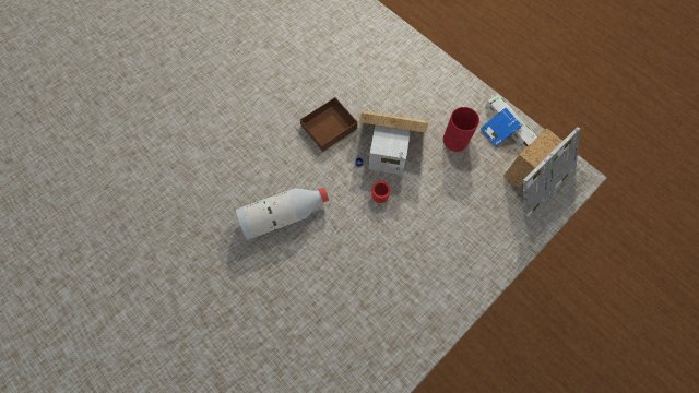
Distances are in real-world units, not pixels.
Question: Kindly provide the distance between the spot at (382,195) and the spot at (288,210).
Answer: 19.5 cm

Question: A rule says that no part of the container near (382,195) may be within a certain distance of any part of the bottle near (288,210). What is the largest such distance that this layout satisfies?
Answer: 9.2 cm

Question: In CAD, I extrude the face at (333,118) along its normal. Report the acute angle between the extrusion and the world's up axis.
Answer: 0 degrees

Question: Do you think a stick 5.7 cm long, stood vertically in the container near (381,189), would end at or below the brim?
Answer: No

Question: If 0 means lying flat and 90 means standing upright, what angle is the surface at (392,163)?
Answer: 90 degrees

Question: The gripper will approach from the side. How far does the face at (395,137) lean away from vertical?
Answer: 90 degrees

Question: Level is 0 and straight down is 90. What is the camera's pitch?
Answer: 68 degrees

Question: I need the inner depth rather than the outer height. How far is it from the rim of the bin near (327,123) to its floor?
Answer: 2.5 cm

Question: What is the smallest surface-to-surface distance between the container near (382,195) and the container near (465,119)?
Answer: 17.2 cm

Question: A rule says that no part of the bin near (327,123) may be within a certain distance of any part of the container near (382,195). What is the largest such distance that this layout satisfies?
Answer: 14.1 cm

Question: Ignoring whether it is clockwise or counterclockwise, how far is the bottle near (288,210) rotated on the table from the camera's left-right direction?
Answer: 22 degrees

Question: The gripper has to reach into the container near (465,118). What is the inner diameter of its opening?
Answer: 5.6 cm

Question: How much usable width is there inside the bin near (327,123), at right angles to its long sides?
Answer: 8.1 cm

